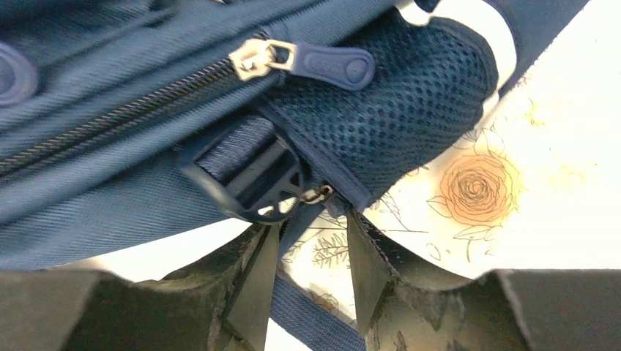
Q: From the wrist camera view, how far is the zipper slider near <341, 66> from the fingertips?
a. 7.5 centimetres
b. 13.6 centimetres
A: a. 7.5 centimetres
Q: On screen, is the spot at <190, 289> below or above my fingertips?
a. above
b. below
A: b. below
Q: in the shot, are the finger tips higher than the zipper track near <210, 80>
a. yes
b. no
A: b. no
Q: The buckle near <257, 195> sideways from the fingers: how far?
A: left: 1.6 centimetres
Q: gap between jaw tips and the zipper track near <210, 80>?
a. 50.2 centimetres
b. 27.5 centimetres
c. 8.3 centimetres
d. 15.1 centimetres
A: c. 8.3 centimetres
